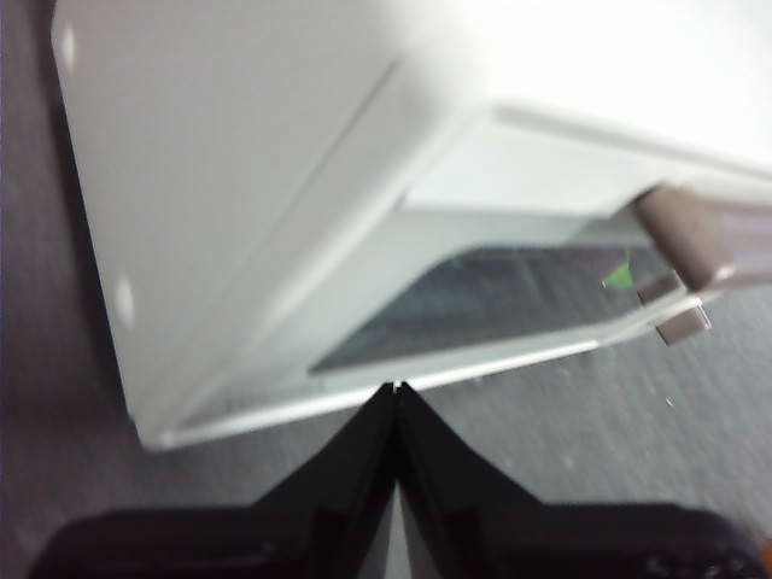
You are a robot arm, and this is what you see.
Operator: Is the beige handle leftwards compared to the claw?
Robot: no
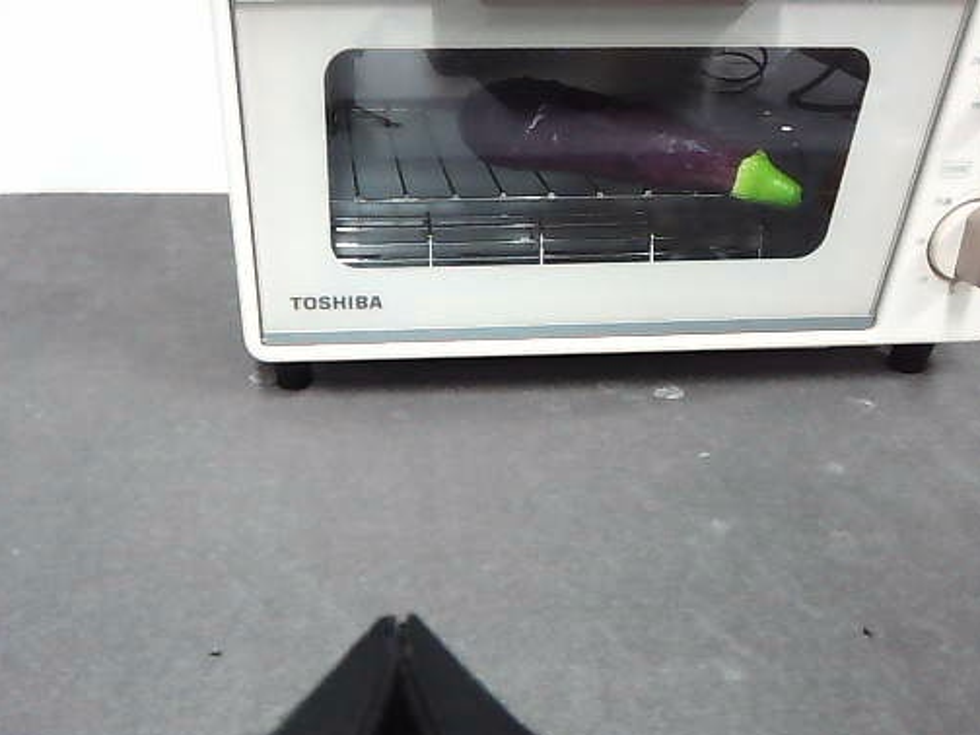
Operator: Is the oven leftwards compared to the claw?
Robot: no
